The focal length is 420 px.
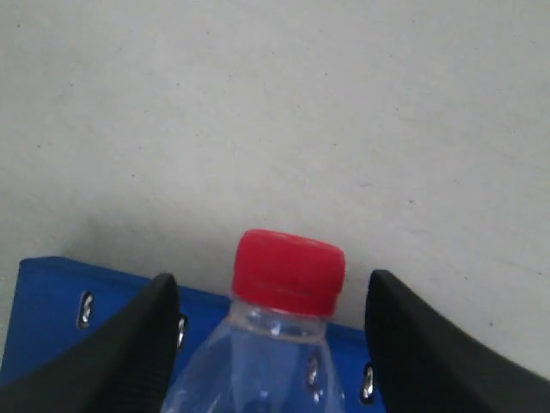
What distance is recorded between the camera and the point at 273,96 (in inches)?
7.56

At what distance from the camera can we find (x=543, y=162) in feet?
0.56

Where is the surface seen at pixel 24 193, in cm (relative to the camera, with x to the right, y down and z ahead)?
(-11.9, 0.2, 20.4)

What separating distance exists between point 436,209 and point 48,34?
204mm

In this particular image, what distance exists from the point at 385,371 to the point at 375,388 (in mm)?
46

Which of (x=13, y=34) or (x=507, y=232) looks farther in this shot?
(x=13, y=34)

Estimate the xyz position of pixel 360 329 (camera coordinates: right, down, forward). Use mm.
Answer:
(35, 56, 169)

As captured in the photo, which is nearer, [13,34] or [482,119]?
[482,119]

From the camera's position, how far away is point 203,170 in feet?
0.63

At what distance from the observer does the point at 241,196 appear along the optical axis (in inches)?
7.34

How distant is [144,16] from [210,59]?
0.04 m

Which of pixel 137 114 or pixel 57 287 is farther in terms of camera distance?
pixel 137 114

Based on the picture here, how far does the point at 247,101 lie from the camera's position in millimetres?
194

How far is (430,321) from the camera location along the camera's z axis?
0.294 ft

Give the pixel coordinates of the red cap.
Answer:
(289, 270)

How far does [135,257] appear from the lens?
7.46 inches

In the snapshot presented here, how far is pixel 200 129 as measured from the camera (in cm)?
19.5

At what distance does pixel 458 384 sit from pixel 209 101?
15.9cm
